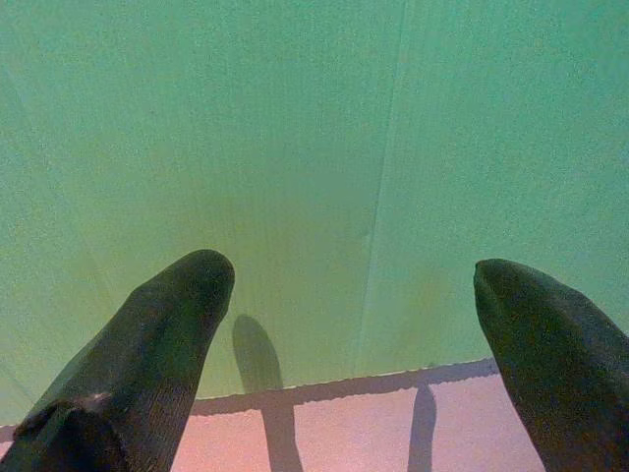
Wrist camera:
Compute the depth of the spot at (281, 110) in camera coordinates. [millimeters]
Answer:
100 mm
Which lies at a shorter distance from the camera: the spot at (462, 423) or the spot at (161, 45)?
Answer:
The spot at (161, 45)
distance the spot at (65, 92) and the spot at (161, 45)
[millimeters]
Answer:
24 mm
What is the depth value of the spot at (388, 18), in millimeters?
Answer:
91 mm
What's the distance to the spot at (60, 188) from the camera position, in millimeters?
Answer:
102 mm
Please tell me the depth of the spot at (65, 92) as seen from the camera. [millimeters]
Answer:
89 mm
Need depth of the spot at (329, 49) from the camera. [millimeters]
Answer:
93 mm
